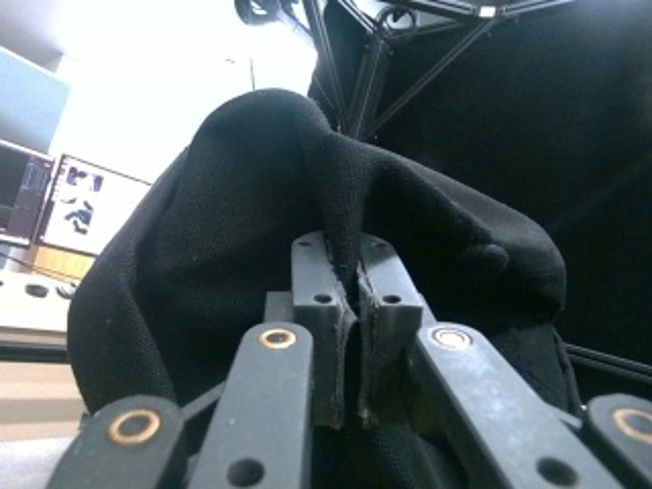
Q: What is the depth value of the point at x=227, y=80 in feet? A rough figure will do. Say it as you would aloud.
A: nine feet
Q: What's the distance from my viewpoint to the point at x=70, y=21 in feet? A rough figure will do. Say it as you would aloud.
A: seven feet
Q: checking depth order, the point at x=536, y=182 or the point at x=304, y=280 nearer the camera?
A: the point at x=304, y=280
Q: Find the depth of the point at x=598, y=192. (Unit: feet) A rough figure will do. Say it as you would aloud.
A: four feet
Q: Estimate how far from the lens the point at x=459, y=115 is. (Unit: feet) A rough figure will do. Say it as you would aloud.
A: five feet
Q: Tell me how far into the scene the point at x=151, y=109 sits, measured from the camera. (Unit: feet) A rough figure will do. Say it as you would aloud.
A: eight feet
